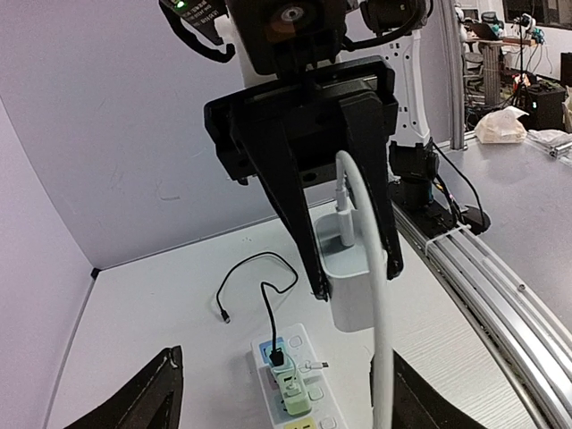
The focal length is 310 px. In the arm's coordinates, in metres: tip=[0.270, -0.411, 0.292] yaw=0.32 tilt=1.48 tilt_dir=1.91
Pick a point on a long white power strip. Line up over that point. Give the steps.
Long white power strip: at (324, 416)
Where the gripper would land: below the picture
Gap right in the picture ≈ -0.020 m
Gap up in the picture ≈ 0.073 m
Picture right, in the arm's axes = (cos(yaw), sin(yaw)) = (cos(0.32), sin(0.32)) = (0.949, 0.315)
Picture up, in the arm's axes = (-sin(yaw), cos(yaw)) = (-0.315, 0.949)
Move = gap right * picture right + gap up * picture up = -0.020 * (0.949, 0.315) + 0.073 * (-0.315, 0.949) = (-0.042, 0.063) m
New position = tip + move = (0.270, -0.411) + (-0.042, 0.063) = (0.228, -0.348) m
Distance to move = sqrt((-0.042)^2 + 0.063^2) = 0.076 m
Already lined up (within 0.02 m)? 0.076 >= 0.02, so no
